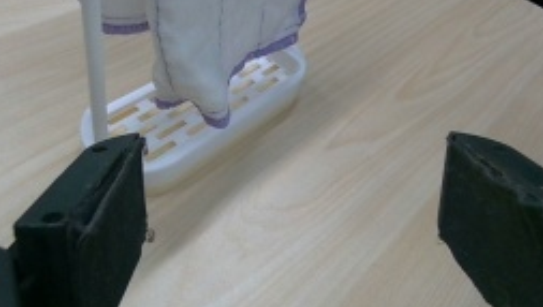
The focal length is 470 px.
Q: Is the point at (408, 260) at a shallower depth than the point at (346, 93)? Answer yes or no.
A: yes
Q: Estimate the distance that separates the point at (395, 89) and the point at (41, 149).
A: 25.9 cm
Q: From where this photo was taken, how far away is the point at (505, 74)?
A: 41.6 cm
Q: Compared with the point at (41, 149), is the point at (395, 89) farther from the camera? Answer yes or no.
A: yes
